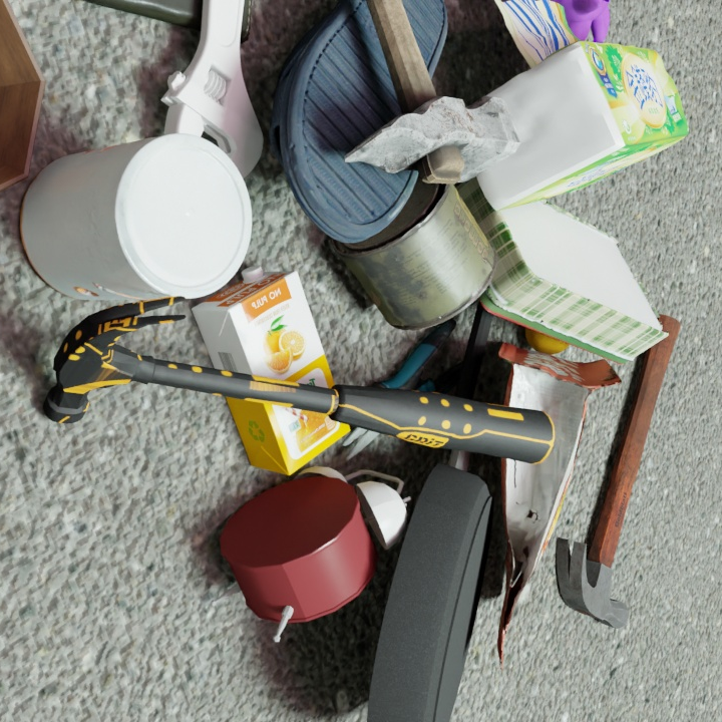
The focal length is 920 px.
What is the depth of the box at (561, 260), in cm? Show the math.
Edges: (458, 187), (665, 336)
Actual size ~ 20.3 cm
Apparent size = sqrt((665 - 458)**2 + (336 - 187)**2) = 255 px
Distance from the camera = focal length * actual size / apparent size = 920 * 20.3 / 255 = 73.2 cm
